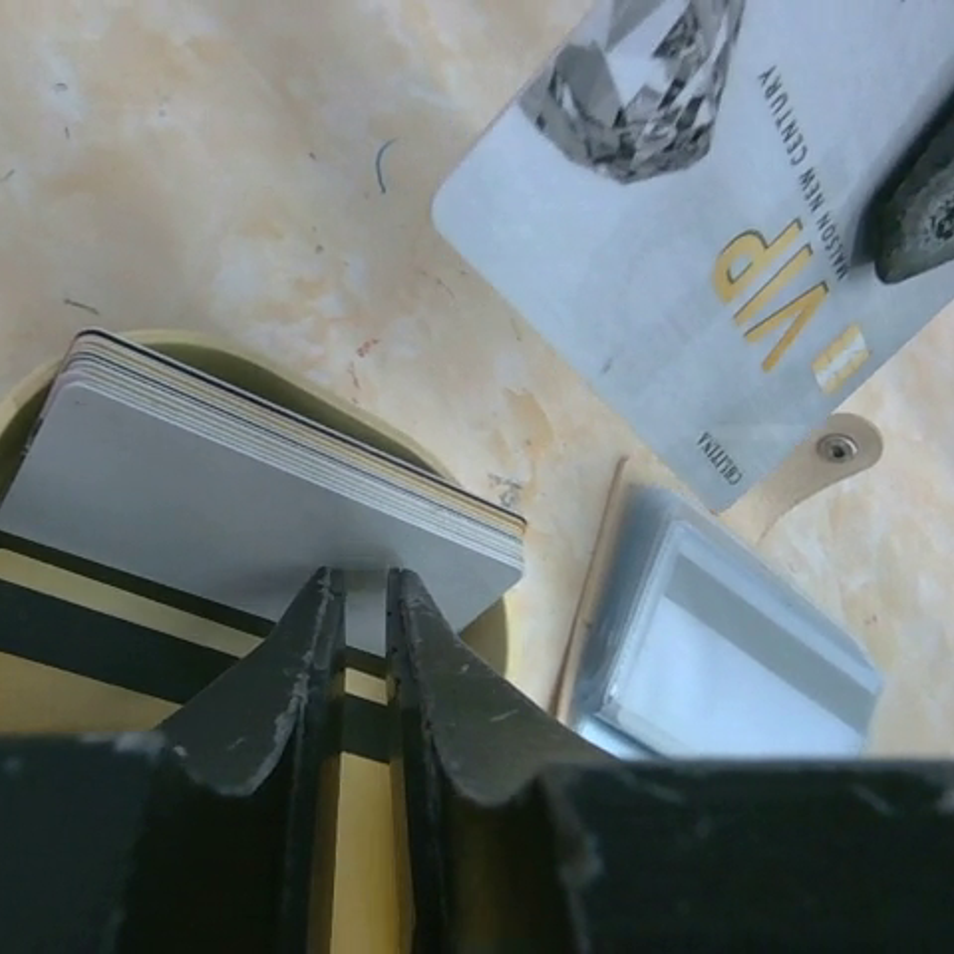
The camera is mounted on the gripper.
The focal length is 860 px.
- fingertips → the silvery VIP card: 84 mm
